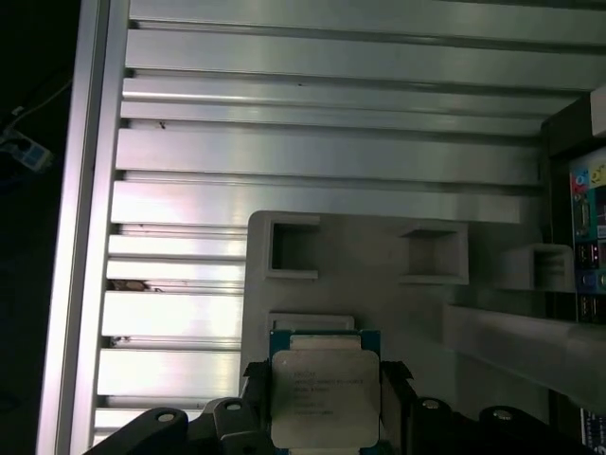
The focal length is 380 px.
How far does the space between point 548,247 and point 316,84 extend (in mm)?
197

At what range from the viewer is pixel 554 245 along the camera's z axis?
0.772 ft

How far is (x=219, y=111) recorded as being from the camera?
0.920ft

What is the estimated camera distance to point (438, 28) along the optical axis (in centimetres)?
29.5

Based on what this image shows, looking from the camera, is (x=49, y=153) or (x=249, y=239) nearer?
(x=249, y=239)

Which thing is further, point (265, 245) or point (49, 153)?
point (49, 153)

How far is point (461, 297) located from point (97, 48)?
328 millimetres

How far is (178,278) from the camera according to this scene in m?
0.27

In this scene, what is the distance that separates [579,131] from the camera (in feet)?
0.80

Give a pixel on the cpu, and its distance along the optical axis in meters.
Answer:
(324, 392), 0.142 meters

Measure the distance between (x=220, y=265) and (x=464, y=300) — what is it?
17.6cm

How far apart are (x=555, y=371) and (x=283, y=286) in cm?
16.2

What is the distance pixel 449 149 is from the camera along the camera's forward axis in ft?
0.93

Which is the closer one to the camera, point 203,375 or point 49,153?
point 203,375

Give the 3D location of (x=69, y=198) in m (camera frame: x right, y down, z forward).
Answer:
(-0.168, -0.024, 0.267)

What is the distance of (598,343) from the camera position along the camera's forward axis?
5.12 inches

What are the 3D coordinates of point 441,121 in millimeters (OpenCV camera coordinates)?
(107, -85, 287)

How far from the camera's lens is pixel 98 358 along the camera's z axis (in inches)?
10.13
